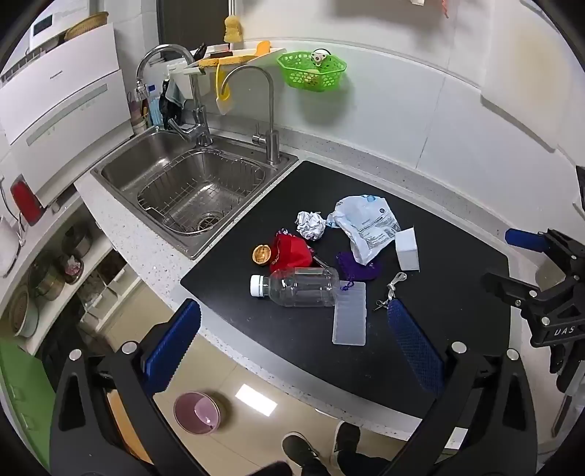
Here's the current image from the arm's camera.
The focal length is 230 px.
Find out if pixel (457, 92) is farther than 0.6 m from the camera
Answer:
nope
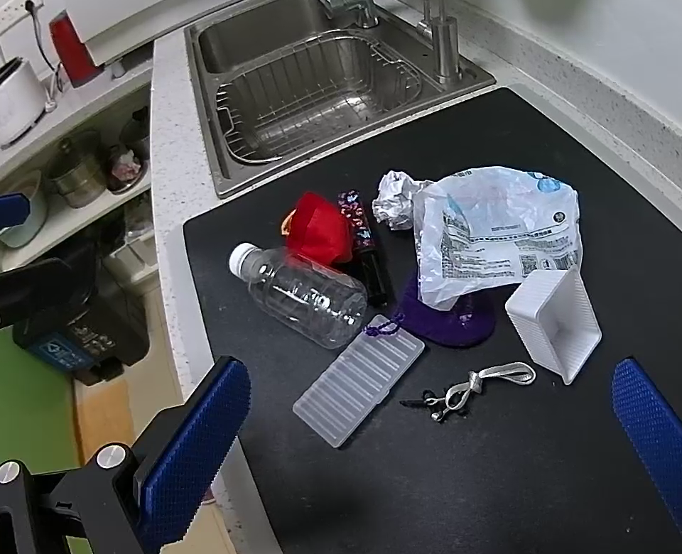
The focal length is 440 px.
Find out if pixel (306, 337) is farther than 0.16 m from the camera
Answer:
yep
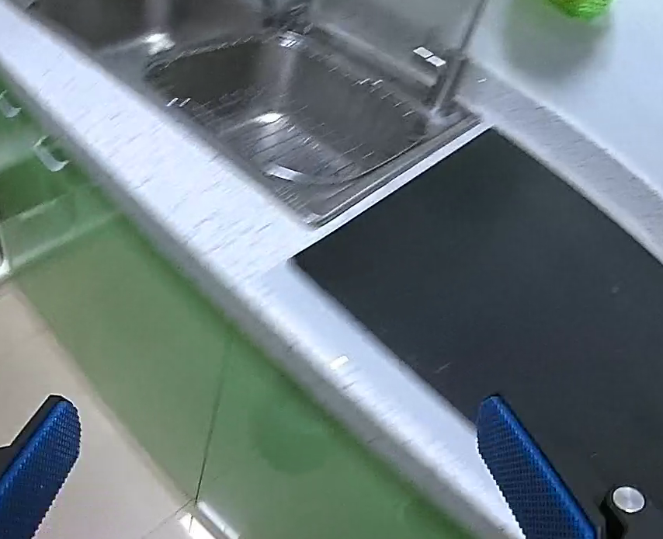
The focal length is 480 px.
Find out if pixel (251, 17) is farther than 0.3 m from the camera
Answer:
yep
